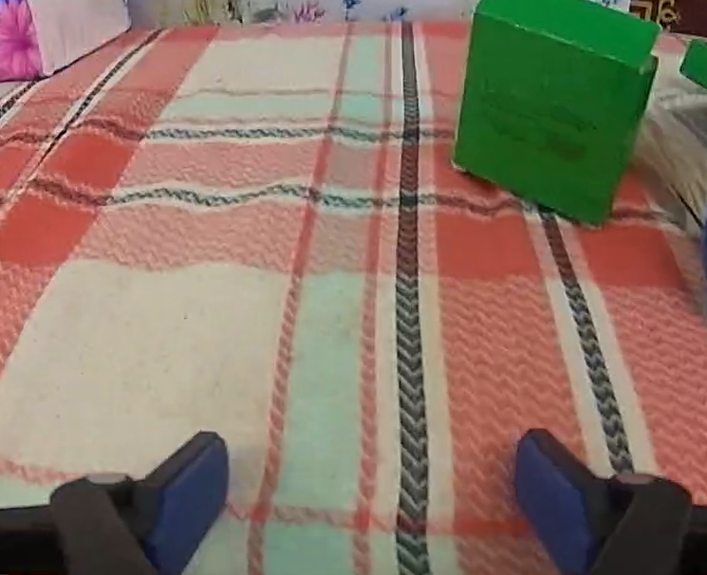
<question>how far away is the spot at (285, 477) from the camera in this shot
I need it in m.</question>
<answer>0.153</answer>
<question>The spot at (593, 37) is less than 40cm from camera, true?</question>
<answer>yes</answer>
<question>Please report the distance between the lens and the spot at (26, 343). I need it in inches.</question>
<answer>7.4</answer>
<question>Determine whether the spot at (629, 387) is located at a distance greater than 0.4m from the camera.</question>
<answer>no</answer>
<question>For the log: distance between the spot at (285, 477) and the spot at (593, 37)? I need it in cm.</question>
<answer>15.3</answer>
